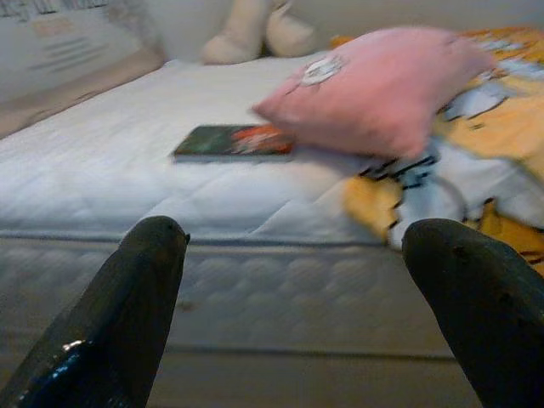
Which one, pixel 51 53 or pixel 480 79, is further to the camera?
pixel 51 53

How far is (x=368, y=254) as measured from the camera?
19.10 inches

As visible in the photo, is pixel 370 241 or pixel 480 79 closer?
pixel 370 241

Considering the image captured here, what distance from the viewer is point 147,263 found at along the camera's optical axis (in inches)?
2.86

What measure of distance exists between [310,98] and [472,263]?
44.0cm

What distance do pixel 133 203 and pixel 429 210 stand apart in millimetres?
415

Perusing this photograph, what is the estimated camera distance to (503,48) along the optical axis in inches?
42.13

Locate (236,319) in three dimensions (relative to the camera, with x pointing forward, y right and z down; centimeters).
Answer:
(56.8, -5.7, 19.5)

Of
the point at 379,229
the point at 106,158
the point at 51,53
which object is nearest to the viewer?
the point at 379,229

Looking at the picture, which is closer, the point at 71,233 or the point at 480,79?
the point at 71,233

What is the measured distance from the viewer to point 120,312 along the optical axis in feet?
0.198

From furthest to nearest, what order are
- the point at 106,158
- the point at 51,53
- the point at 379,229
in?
the point at 51,53, the point at 106,158, the point at 379,229

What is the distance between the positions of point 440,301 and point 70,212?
0.565m

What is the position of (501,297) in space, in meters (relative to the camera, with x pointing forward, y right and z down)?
(0.066, 0.044, 0.019)

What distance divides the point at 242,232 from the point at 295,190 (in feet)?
0.314

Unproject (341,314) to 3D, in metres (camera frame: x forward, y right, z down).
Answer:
(0.545, 0.110, 0.180)

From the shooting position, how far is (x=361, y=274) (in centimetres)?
50.2

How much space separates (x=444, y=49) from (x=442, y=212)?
0.295m

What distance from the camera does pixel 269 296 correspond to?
1.761 ft

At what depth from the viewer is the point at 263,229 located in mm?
491

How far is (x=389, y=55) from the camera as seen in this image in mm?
501

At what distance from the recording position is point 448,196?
446 mm

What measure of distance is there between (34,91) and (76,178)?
0.521 metres
